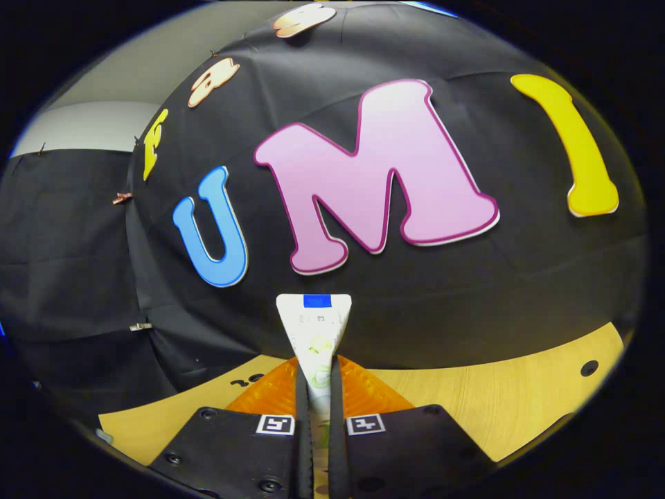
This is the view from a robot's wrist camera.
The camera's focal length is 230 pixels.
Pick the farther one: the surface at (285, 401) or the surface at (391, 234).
the surface at (391, 234)
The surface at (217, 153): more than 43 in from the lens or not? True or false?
false
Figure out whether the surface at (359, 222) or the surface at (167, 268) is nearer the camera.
the surface at (359, 222)
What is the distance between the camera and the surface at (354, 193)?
approximately 12.9 in
